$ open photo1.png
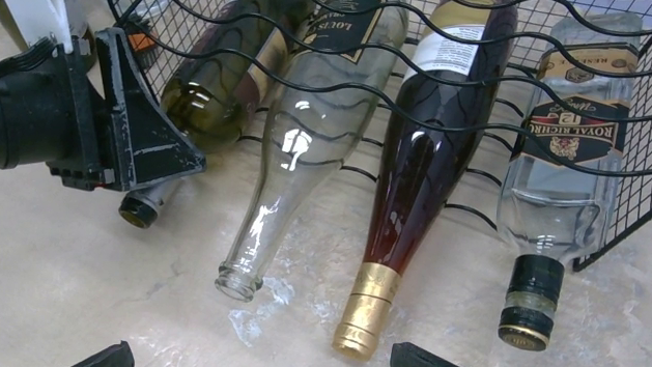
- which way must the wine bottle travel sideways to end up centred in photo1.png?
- Left
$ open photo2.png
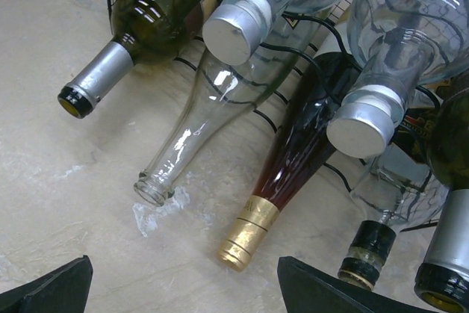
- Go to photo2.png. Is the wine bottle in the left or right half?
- Right
